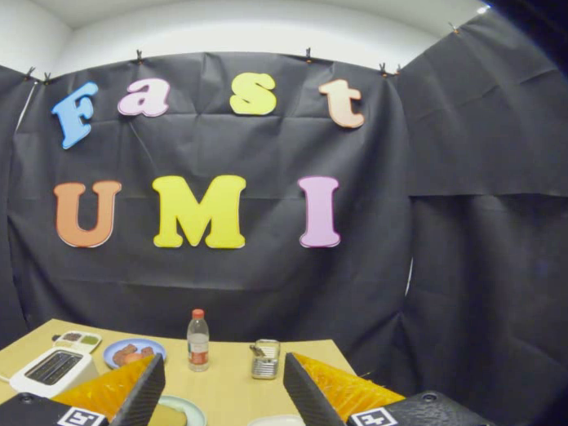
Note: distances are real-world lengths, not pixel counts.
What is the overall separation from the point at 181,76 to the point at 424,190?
114.5 cm

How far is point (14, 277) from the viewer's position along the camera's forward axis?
643 millimetres

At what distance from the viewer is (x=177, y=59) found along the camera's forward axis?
0.922 meters

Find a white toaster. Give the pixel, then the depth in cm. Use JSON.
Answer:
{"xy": [53, 369], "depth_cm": 25.9}

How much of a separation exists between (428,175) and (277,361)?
954 millimetres

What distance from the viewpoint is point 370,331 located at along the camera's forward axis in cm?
101.8

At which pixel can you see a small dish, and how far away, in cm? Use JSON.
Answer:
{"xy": [78, 340], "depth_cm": 55.9}

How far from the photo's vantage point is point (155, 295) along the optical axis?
34.47 inches

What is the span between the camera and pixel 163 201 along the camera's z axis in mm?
915

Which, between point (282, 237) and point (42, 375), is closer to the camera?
point (42, 375)

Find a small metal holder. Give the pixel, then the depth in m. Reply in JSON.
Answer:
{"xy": [264, 359], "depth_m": 0.626}

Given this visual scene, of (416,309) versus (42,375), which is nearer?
(42,375)

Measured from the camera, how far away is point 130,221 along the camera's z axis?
2.894 ft

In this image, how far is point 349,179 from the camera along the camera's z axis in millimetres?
1036

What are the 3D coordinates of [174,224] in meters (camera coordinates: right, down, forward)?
(-0.407, 0.043, 0.921)

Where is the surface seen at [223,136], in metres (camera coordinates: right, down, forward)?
(-0.220, -0.342, 0.959)

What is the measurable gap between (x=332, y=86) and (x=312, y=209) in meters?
0.658

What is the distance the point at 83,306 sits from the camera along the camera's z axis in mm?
773

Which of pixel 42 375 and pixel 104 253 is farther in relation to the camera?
pixel 104 253

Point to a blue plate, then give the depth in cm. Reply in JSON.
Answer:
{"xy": [113, 359], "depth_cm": 53.4}

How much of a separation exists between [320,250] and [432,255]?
0.474 meters

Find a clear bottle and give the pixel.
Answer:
(197, 342)
